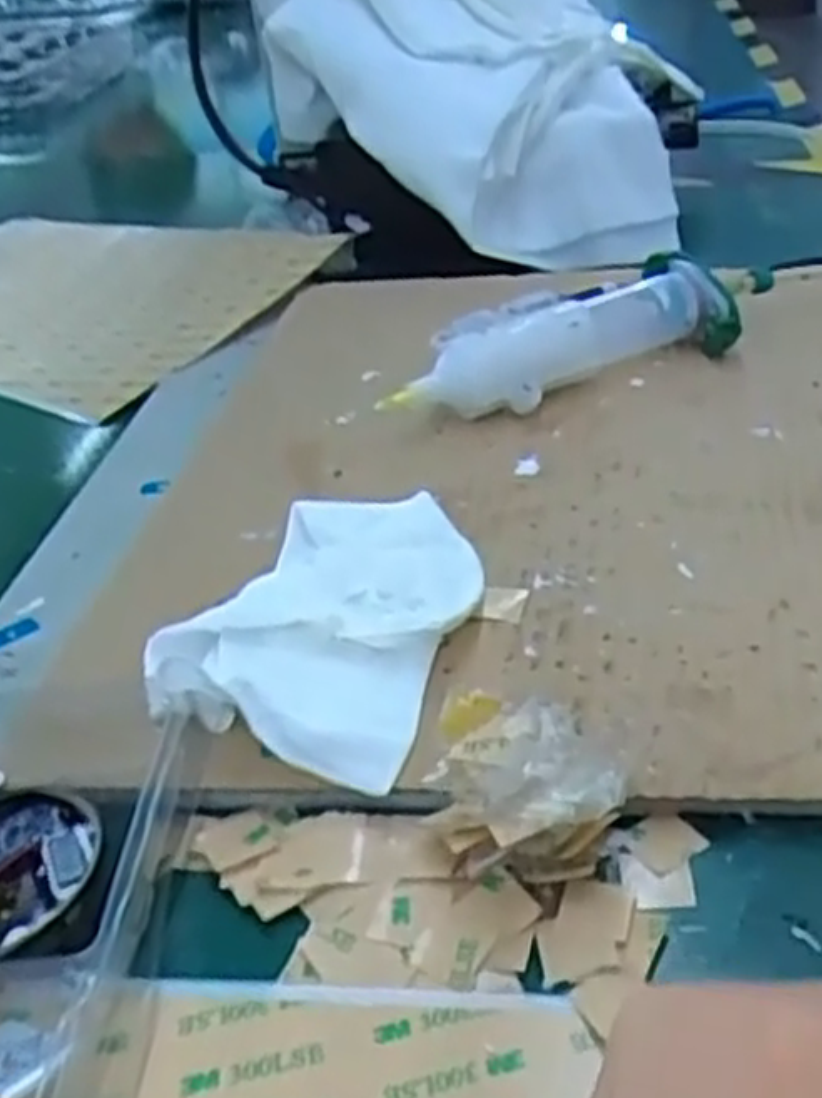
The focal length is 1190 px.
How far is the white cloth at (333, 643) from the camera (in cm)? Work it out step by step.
Edge pixels: (423, 490), (294, 768)
Real size ≈ 8.2 cm
Size in the image = √((423 − 294)² + (768 − 490)²) = 306 px
Distance = focal length × real size ÷ size in the image = 1190 × 8.2 ÷ 306 = 31.9 cm
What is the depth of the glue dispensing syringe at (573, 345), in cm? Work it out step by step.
Edge pixels: (378, 402), (771, 285)
Real size ≈ 15.4 cm
Size in the image = √((771 − 378)² + (402 − 285)²) = 410 px
Distance = focal length × real size ÷ size in the image = 1190 × 15.4 ÷ 410 = 44.7 cm
